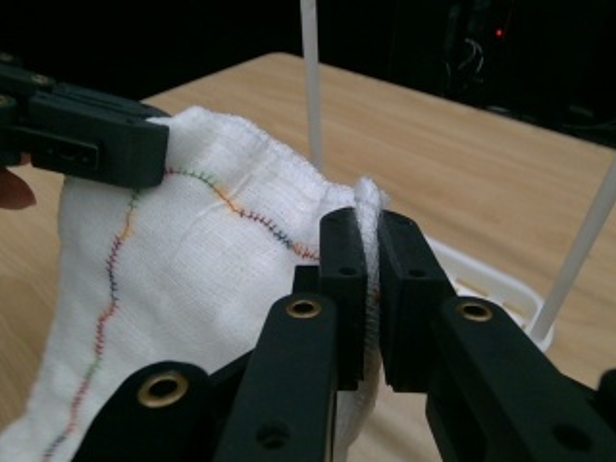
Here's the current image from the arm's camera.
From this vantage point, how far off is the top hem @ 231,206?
14.2 cm.
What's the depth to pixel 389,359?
7.9 cm.
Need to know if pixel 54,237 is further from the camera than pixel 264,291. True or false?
True.
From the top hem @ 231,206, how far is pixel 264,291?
3.5 cm.
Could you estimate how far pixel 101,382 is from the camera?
16.1 cm.
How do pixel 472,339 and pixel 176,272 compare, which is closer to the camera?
Pixel 472,339.
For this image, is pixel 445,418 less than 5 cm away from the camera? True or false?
False.
